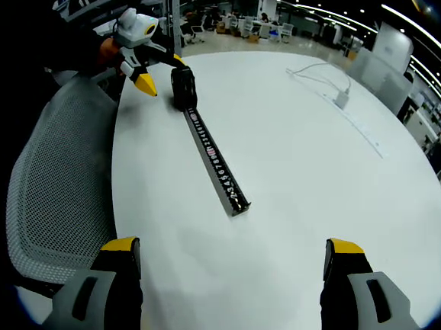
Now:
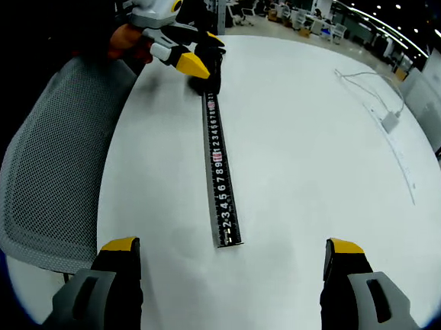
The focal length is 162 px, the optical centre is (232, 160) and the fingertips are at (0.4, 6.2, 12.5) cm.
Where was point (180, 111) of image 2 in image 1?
[168, 125]
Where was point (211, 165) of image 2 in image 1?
[209, 158]
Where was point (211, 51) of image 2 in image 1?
[185, 72]
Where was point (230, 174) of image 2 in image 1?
[225, 162]
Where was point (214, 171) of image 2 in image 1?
[213, 163]
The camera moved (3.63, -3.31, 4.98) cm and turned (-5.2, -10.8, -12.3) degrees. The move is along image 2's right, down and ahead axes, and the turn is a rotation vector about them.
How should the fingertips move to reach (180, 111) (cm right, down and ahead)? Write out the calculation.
In image 1: (168, 125)
Lens distortion: small
Corrected for the turn = (168, 125) rotated by (5.2, 10.8, 12.3) degrees = (210, 102)
Parallax in x = 210 − 180 = 30 px
Pixels from centre = 210 − 232 = -22 px
Depth = (focal length × move right − pixels from centre × move ahead) / parallax = (162 × 3.63 − (-22) × 4.98) / 30 = (588.06 − (-109.56)) / 30 = 697.62 / 30 = 23.3 cm
Right of the camera ≈ -8.1 cm
Down from the camera ≈ -7.6 cm
Offset = (right, down, depth) − fingertips = (-8.1, -7.6, 23.3) − (0.4, 6.2, 12.5) = (-8.5, -13.8, 10.8) cm
Between the fingers? no
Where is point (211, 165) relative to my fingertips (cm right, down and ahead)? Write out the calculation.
In image 1: (209, 158)
Lens distortion: small
Corrected for the turn = (209, 158) rotated by (5.2, 10.8, 12.3) degrees = (242, 142)
Parallax in x = 242 − 211 = 31 px
Pixels from centre = 242 − 232 = 10 px
Depth = (focal length × move right − pixels from centre × move ahead) / parallax = (162 × 3.63 − 10 × 4.98) / 31 = (588.06 − 49.8) / 31 = 538.26 / 31 = 17.4 cm
Right of the camera = (x − centre x) × depth / focal length = (211 − 232) × 17.4 / 162 = -2.3 cm
Down from the camera = (y − centre y) × depth / focal length = (165 − 160) × 17.4 / 162 = 0.5 cm
Offset = (right, down, depth) − fingertips = (-2.3, 0.5, 17.4) − (0.4, 6.2, 12.5) = (-2.7, -5.7, 4.9) cm
Between the fingers? no
